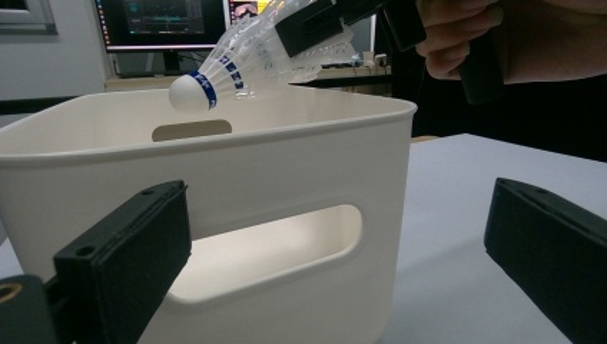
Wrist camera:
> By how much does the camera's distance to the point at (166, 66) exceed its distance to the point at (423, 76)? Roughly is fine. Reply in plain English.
Looks like 30 centimeters.
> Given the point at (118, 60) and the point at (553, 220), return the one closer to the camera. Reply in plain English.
Looks like the point at (553, 220).
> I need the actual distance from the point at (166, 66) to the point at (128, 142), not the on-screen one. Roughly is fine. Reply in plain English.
The distance is about 161 centimeters.
